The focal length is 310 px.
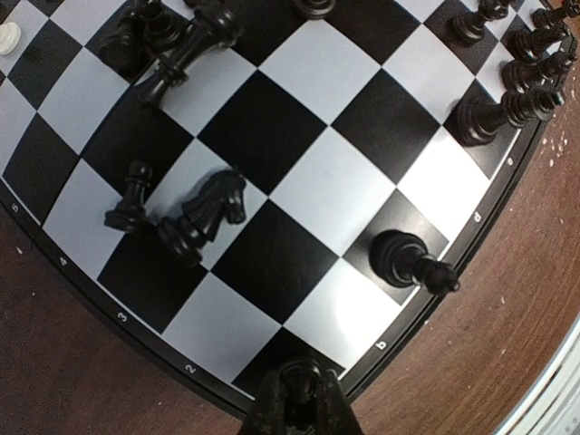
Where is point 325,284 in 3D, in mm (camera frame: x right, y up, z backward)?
(9, -20, -103)

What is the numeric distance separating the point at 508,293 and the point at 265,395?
0.444ft

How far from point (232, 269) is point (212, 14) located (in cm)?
8.2

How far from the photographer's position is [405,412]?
0.133 meters

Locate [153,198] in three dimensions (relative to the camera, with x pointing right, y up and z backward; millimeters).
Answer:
(-48, 9, -94)

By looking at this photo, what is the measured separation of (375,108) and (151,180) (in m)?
0.081

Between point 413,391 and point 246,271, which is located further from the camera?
point 413,391

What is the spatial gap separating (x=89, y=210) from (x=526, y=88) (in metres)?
0.181

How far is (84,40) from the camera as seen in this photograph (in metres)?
0.084

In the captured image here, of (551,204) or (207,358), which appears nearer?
(207,358)

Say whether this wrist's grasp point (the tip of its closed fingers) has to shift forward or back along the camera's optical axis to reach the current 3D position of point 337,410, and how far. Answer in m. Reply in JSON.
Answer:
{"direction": "back", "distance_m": 0.025}

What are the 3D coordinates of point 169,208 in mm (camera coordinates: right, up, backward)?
(-43, 6, -95)

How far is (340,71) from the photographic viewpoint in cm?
9.7

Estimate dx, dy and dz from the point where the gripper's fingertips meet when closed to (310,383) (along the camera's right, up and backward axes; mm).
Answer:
(3, 4, 7)

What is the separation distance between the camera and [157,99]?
83mm

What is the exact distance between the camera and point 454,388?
0.135 metres

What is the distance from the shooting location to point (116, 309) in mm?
96

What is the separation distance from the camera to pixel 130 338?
0.097 meters

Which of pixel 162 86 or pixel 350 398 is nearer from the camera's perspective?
pixel 162 86

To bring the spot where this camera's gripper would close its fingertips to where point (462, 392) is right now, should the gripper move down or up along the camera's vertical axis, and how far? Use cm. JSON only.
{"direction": "down", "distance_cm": 4.0}

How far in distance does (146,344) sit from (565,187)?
0.230m

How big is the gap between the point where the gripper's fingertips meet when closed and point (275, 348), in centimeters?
1.7

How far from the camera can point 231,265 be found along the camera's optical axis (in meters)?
0.099

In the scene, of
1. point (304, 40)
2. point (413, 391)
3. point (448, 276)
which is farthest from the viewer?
point (413, 391)

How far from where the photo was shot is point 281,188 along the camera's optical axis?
0.099 m

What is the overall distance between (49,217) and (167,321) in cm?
6.1

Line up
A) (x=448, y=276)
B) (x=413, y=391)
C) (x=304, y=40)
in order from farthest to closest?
(x=413, y=391) > (x=304, y=40) > (x=448, y=276)
